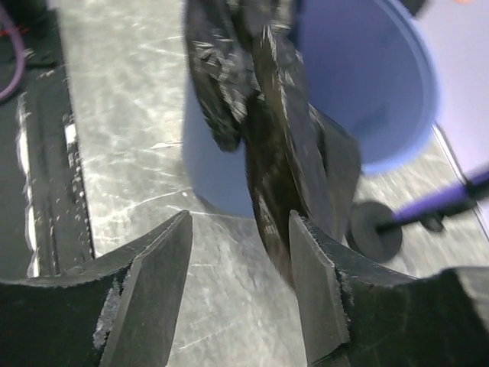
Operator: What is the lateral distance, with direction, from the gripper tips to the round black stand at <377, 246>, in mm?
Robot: 219 millimetres right or so.
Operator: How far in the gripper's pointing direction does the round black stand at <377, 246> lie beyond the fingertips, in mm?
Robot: Something like 160 millimetres.
